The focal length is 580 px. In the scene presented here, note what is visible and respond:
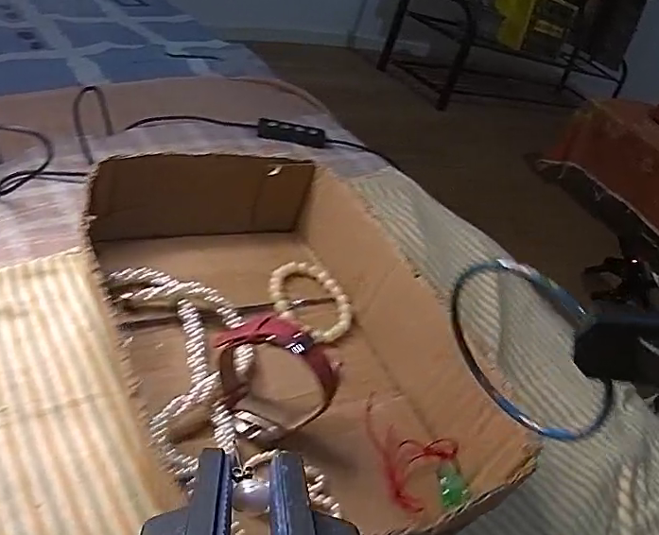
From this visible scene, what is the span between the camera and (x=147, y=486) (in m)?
0.25

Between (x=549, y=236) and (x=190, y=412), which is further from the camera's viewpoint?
(x=549, y=236)

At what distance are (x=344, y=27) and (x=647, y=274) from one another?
1.53 metres

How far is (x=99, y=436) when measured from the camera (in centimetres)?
26.1

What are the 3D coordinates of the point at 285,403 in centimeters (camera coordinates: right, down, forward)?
(-2.4, 7.4, 31.2)

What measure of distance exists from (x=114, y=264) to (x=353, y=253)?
0.16 metres

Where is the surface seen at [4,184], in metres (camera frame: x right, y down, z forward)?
(-0.247, -0.069, 0.396)

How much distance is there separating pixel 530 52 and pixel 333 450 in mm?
2275

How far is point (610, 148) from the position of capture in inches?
61.97

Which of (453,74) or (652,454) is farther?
(453,74)

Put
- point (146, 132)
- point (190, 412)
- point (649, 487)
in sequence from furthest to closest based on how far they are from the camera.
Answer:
point (146, 132) > point (649, 487) > point (190, 412)

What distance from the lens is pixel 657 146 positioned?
1.49 m

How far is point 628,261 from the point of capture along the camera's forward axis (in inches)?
48.05

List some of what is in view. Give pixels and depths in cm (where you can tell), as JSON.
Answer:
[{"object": "red strap", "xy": [291, 357]}, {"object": "pale rope necklace", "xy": [191, 333]}, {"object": "shallow cardboard box", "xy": [338, 201], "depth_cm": 40.1}, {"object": "green charm", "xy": [453, 490], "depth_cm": 29.4}, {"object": "bangle", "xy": [528, 348]}, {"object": "pearl earring", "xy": [250, 493]}]

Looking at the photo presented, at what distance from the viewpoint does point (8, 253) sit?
34.1 cm

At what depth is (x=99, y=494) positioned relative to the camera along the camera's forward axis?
237mm

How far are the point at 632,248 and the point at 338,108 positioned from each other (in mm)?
905

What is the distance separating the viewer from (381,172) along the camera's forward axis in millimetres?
563
